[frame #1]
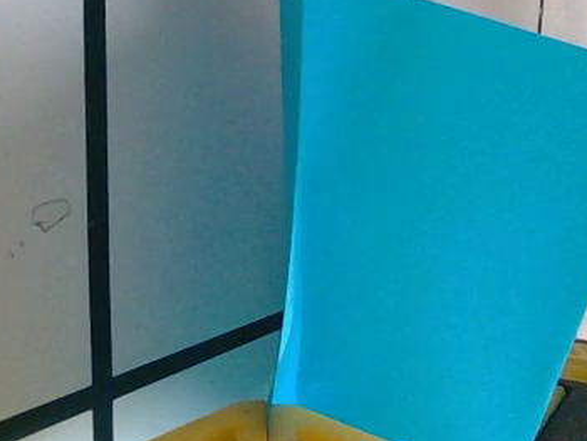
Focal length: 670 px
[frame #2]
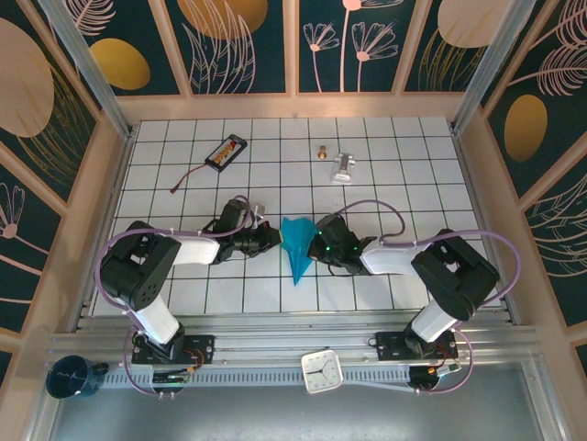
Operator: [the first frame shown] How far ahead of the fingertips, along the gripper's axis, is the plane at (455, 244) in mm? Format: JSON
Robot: {"result_mm": 24}
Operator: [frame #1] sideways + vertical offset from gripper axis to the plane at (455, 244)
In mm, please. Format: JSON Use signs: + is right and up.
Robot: {"right_mm": 32, "up_mm": 18}
